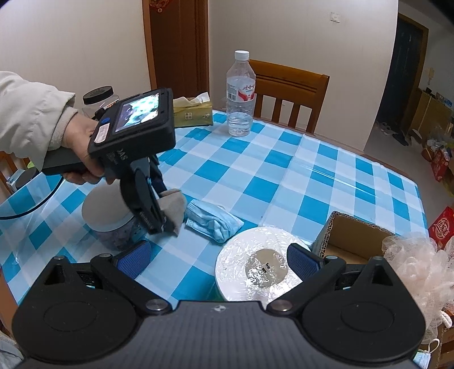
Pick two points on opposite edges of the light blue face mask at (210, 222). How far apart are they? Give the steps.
Actual size ≈ 4.9 cm
Endpoints: (204, 234), (219, 207)
Apparent size = √((219 - 204)² + (234 - 207)²) = 31 px
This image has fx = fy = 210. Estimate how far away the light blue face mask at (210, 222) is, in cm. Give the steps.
Distance = focal length × actual size / apparent size = 210 × 4.9 / 31 = 33.2 cm
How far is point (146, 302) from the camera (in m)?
0.060
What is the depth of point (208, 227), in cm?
31.7
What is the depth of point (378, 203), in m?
0.367
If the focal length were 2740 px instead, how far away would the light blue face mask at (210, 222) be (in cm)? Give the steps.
Distance = focal length × actual size / apparent size = 2740 × 4.9 / 31 = 433.1 cm
